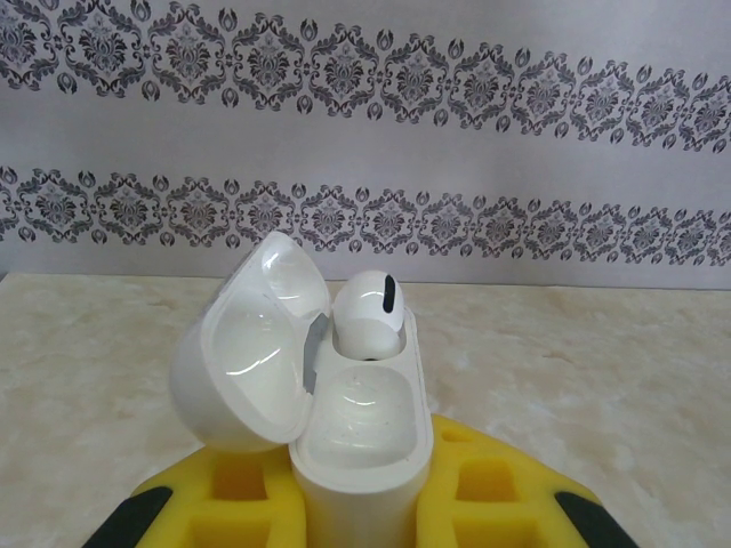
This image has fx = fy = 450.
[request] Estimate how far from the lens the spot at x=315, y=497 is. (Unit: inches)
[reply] 2.4 in.
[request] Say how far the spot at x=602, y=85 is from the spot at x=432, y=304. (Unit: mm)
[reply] 254 mm.
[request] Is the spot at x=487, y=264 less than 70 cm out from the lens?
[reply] Yes.
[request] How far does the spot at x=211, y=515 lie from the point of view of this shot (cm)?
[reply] 5.7 cm.
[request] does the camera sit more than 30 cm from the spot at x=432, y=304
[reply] Yes.
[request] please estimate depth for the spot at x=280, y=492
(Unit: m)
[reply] 0.062 m.
